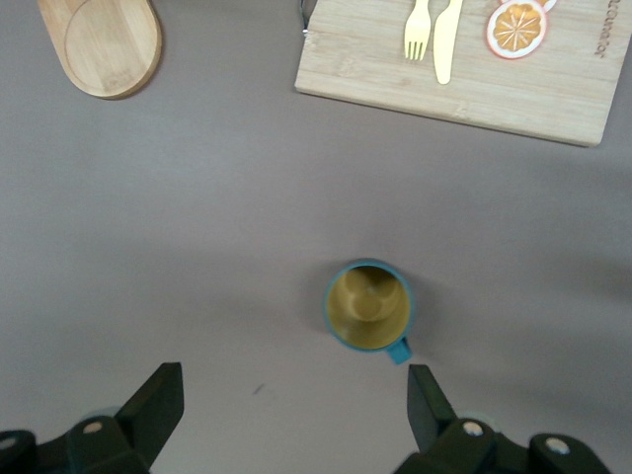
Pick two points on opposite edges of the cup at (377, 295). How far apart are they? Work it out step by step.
Actual size ≈ 9.9 cm
Edges: (359, 349), (388, 265)
Size in pixels = √((388 - 359)² + (349 - 265)²) = 89 px
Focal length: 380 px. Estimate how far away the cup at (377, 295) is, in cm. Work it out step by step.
Distance = focal length × actual size / size in pixels = 380 × 9.9 / 89 = 42.3 cm
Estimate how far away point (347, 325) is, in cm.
42.4
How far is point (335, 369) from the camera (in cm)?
45.3
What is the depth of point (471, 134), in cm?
42.2
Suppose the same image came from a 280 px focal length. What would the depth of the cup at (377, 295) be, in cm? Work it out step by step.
Distance = focal length × actual size / size in pixels = 280 × 9.9 / 89 = 31.1 cm
